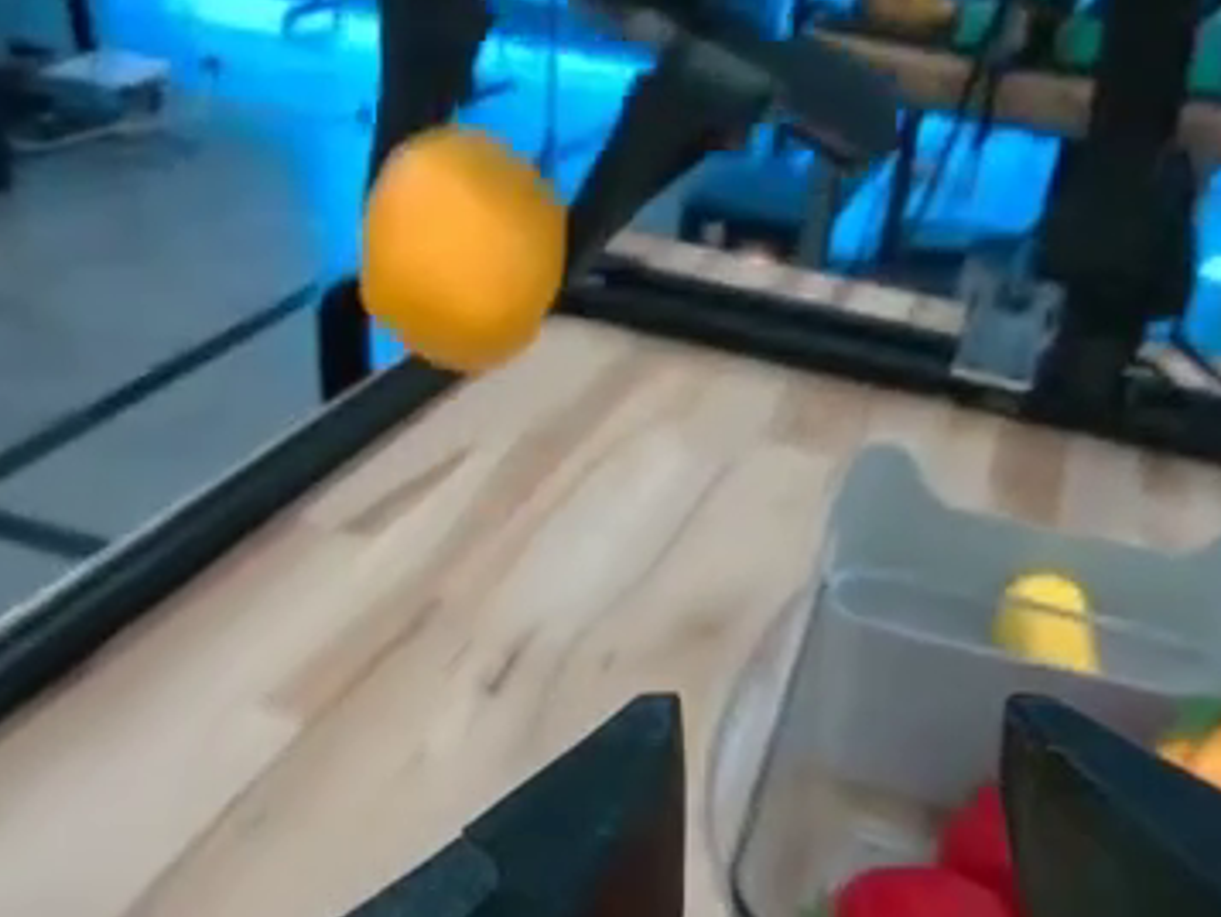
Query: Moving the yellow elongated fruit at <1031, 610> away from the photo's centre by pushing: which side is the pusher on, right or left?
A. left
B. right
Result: A. left
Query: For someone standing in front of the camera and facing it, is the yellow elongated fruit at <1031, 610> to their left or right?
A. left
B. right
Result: A. left
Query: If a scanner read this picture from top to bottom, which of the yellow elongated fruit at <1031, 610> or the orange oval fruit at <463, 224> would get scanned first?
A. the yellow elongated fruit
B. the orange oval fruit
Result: B. the orange oval fruit
